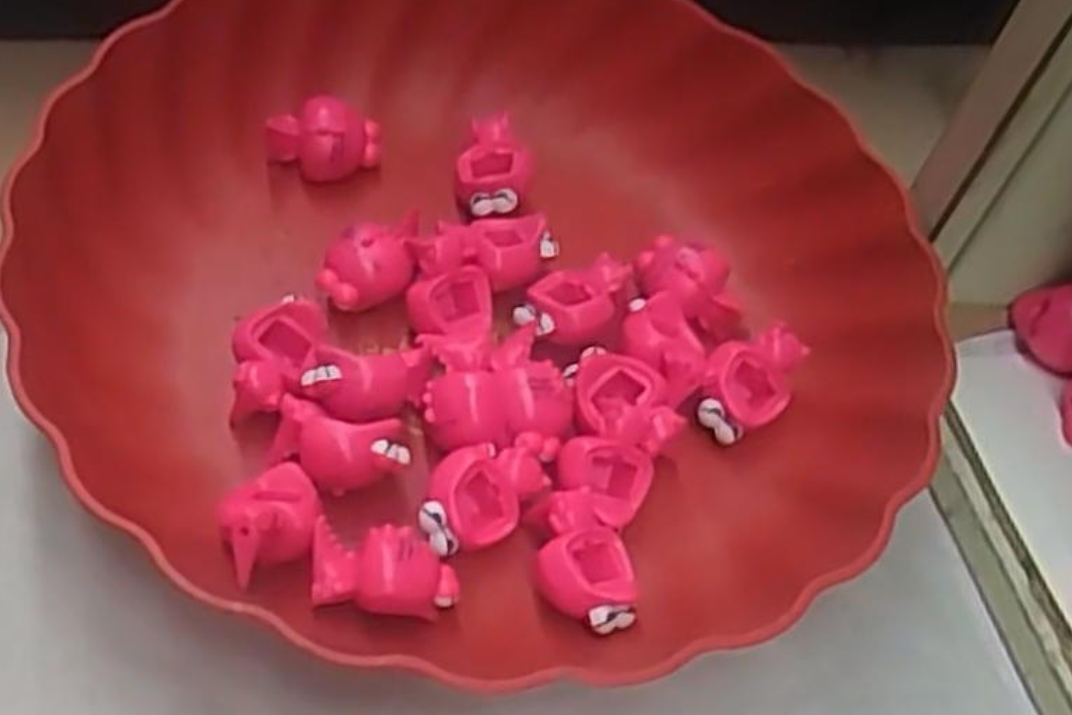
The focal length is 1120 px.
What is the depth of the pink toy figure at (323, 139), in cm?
35.8
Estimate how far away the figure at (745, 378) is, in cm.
31.8
